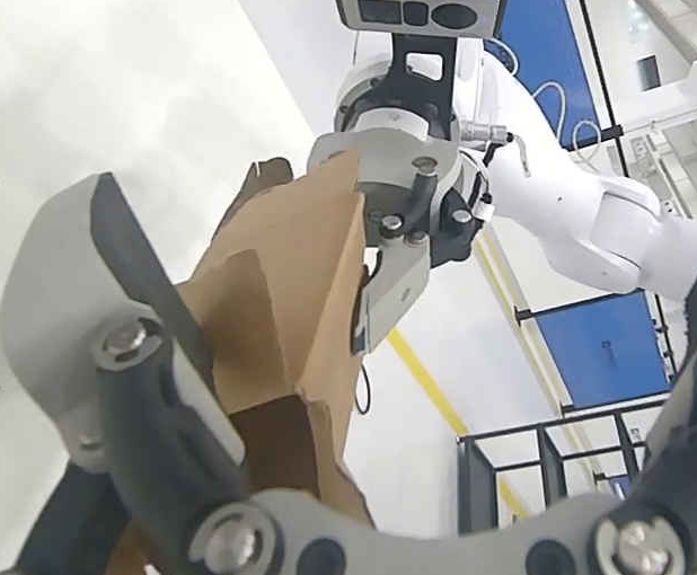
The surface at (402,332) nearer to the lens than the surface at (234,282)?
No.
The surface at (274,351) nearer to the lens than the surface at (459,425)?
Yes.
The surface at (255,328) nearer to the lens than the surface at (190,426)?
No.
depth of the surface at (386,289)
Measure in m.
0.193 m.
What's the spatial distance between the surface at (255,328) and the surface at (274,351) in m?
0.007 m.
